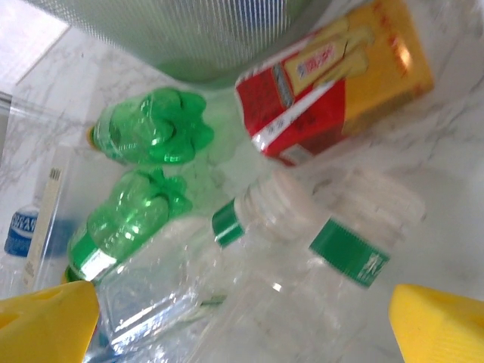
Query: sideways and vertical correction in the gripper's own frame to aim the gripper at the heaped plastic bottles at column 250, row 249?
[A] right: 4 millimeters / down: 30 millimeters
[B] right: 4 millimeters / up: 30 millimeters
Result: [A]
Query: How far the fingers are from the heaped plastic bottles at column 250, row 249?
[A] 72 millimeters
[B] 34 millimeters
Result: [A]
